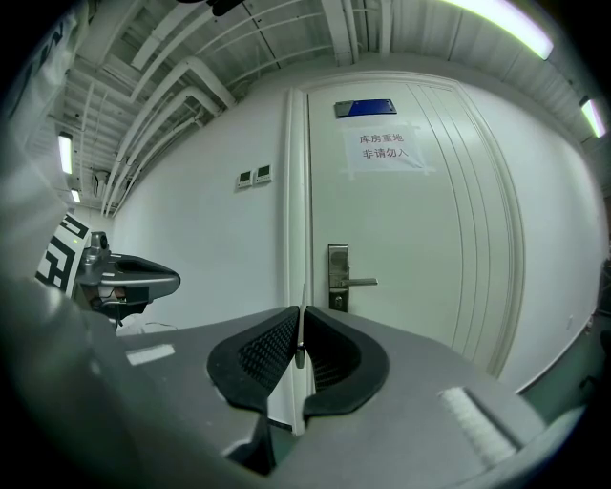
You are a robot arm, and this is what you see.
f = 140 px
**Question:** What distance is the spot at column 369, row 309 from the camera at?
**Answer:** The depth is 42.8 cm.

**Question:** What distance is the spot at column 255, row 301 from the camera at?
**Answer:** The depth is 56.1 cm.

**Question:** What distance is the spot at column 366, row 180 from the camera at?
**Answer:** The depth is 46.9 cm.

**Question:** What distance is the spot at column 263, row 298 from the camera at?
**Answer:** The depth is 54.9 cm.

